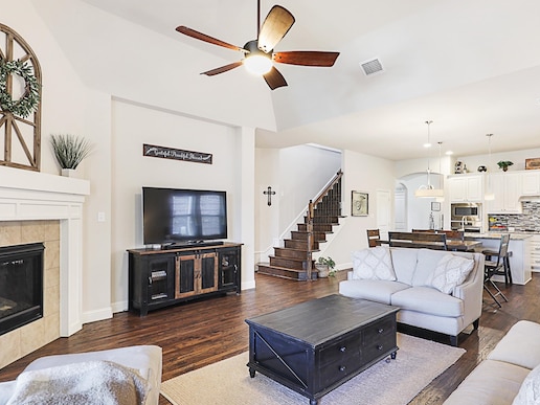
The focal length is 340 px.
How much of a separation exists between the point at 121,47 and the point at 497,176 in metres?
8.35

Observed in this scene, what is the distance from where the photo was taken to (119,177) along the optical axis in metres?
4.60

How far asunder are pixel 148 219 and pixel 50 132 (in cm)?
148

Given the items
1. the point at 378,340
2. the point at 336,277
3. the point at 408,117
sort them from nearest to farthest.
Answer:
the point at 378,340 < the point at 408,117 < the point at 336,277

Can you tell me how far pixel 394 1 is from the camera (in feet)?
11.2

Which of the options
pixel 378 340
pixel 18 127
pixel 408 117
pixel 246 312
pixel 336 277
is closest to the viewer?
pixel 378 340

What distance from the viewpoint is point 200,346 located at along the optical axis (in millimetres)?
3291

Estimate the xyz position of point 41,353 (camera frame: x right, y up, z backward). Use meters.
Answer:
(-2.15, -1.43, -3.24)

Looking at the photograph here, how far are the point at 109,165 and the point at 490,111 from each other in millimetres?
5464

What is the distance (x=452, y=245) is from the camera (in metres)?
4.93

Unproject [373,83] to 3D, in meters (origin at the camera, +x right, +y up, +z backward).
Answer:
(1.42, 1.63, -4.59)

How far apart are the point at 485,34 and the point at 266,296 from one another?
4.35 metres

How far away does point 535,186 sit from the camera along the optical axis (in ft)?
24.3

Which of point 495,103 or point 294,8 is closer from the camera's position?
point 294,8

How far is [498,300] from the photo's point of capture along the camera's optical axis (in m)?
4.82

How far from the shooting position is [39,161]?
3560 millimetres

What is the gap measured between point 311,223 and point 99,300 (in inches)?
165

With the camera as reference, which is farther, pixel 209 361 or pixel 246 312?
pixel 246 312

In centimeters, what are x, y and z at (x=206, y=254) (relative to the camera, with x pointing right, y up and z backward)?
(-92, -77, -495)

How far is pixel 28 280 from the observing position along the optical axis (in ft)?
11.1

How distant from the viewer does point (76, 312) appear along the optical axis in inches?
151

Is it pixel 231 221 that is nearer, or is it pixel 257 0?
pixel 257 0

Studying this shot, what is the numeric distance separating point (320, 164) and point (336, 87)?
14.1ft
